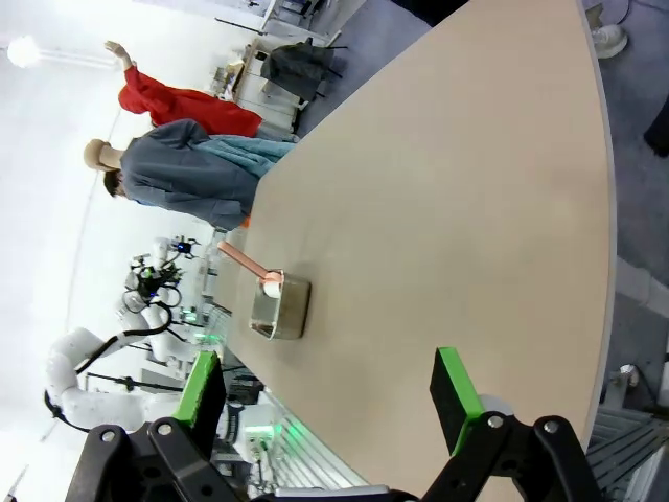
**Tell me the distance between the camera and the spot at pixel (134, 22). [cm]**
~353 centimeters.

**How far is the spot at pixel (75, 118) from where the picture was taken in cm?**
~386 centimeters.

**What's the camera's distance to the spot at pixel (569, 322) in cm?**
~23 centimeters.

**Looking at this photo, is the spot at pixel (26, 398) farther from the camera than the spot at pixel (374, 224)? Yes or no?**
Yes.

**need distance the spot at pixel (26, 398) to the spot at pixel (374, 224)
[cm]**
~538 centimeters.

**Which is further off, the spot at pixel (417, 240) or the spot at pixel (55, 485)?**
The spot at pixel (55, 485).

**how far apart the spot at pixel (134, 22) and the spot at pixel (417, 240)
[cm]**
~493 centimeters.

